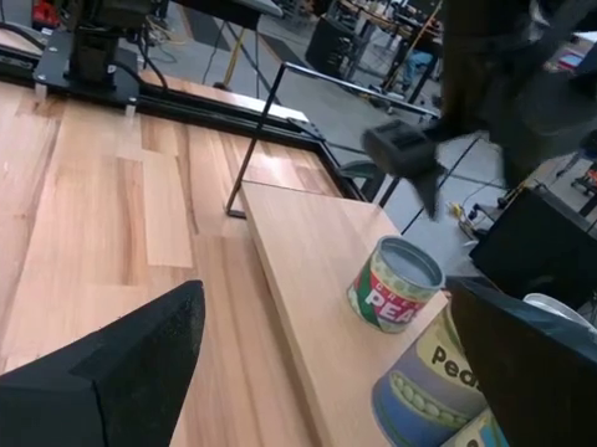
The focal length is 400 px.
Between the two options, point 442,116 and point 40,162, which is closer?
point 442,116

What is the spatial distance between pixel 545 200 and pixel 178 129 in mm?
2149

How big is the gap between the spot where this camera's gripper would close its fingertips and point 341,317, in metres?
0.239

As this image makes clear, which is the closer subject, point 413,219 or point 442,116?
point 442,116

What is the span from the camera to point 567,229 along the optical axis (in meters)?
1.997

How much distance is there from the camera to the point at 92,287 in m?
0.321

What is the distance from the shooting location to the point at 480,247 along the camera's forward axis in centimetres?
241.4

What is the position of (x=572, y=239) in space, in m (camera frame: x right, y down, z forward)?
(1.352, 0.077, 1.975)

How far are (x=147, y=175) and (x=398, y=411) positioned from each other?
1.197ft

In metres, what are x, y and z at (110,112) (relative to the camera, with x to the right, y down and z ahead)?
(-0.258, -0.152, 0.550)

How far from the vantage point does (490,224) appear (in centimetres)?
278.6

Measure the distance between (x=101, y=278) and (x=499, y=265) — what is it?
2.364 meters

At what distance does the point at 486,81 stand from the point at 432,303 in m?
0.220

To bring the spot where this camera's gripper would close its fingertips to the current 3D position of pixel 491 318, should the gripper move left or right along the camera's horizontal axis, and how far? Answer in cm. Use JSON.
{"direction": "right", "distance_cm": 3.2}

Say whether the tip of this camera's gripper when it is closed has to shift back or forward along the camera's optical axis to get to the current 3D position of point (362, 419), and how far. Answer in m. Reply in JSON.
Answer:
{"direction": "forward", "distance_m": 0.160}

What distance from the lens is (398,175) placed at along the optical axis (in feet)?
0.997

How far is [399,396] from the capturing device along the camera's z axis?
0.847 feet

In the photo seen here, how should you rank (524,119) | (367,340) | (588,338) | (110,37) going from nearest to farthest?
1. (588,338)
2. (524,119)
3. (367,340)
4. (110,37)

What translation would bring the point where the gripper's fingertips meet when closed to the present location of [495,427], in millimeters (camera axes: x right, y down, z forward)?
(82, 76, 77)

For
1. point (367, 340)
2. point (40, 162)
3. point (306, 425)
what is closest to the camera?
point (306, 425)

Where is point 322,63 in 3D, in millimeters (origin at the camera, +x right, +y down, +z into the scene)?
(265, -1739, 4392)

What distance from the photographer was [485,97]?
0.281m

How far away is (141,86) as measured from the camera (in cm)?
60.6

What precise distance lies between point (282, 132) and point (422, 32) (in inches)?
132.83

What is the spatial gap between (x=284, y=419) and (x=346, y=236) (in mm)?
206

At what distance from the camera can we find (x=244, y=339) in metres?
0.340

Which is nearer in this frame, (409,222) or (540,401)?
(540,401)
